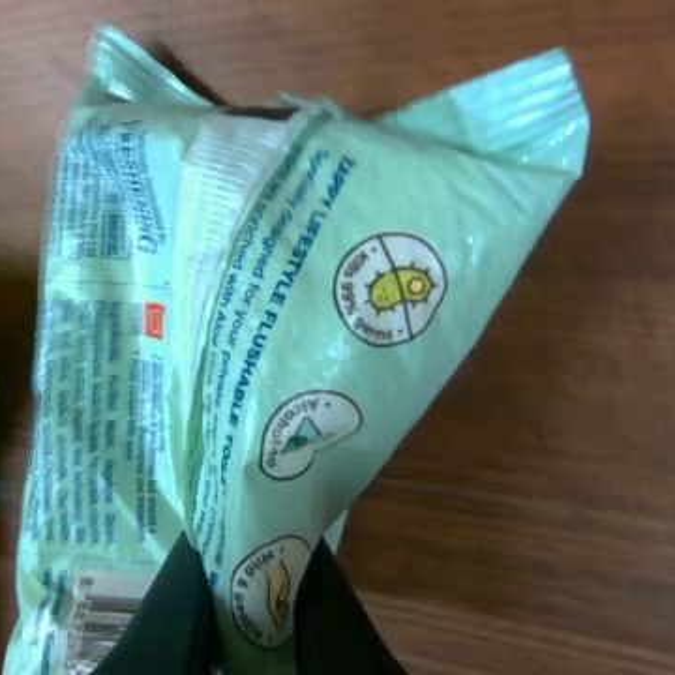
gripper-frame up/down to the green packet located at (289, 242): up by 5.0 cm
